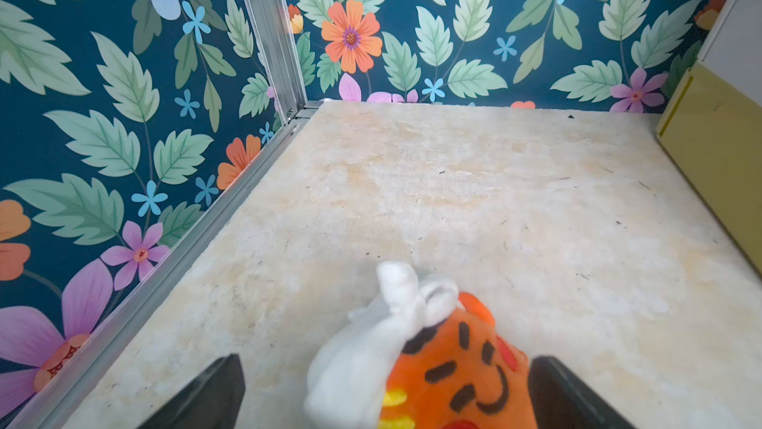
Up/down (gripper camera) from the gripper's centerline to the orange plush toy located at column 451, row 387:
down
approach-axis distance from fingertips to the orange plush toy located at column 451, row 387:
1.4 centimetres
